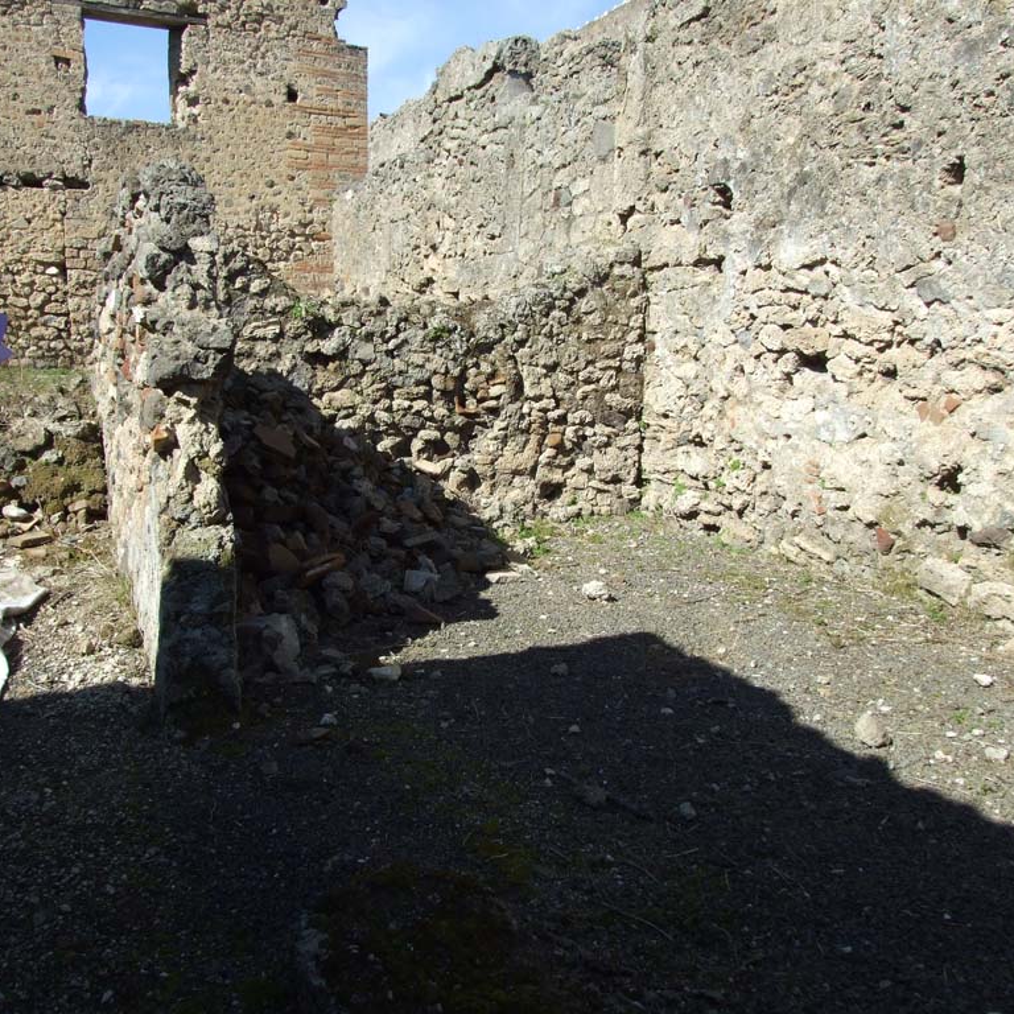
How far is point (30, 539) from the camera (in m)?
5.613
